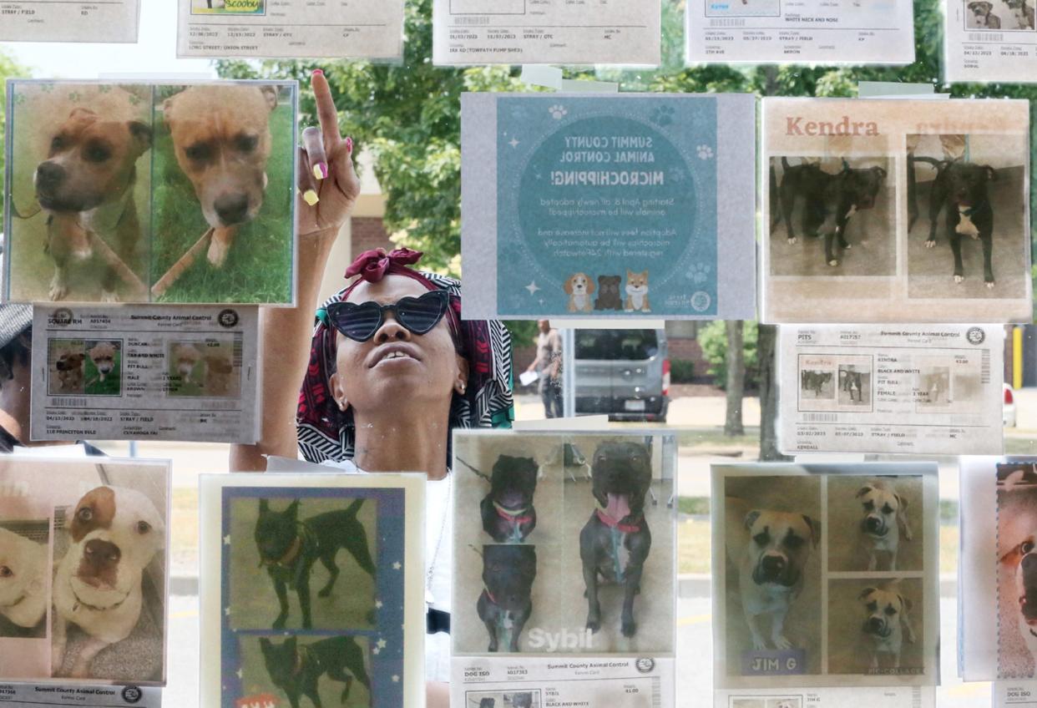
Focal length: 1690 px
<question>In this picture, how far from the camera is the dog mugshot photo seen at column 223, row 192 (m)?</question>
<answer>1.63 m</answer>
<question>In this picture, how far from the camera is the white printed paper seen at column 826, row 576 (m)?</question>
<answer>1.67 m</answer>
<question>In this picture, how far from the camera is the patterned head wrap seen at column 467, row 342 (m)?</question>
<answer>1.79 m</answer>
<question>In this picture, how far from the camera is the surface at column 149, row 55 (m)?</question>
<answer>1.67 m</answer>
